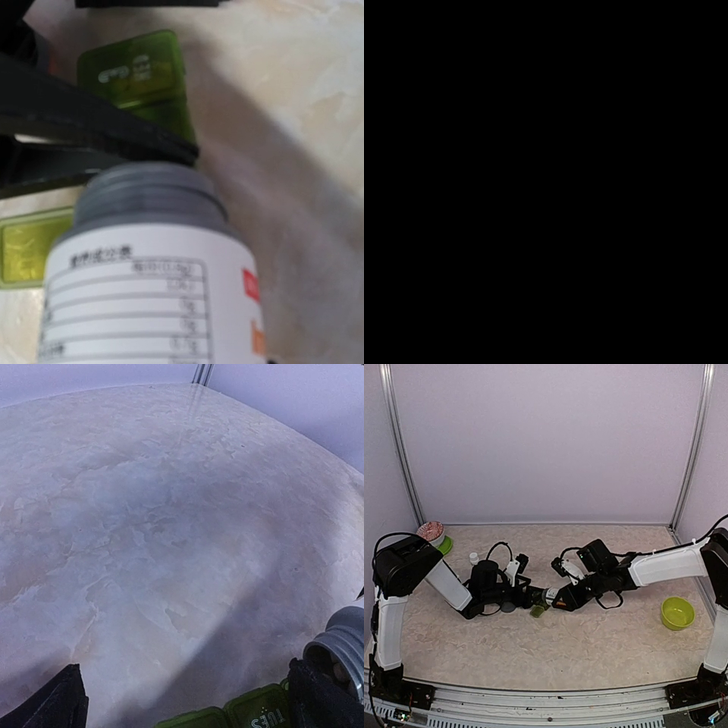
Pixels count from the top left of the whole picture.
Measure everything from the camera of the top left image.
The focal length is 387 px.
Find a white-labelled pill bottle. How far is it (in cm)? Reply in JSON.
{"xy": [146, 280], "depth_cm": 6.6}
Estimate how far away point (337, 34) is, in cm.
14.2
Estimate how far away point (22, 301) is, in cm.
16.0
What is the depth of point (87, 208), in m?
0.09
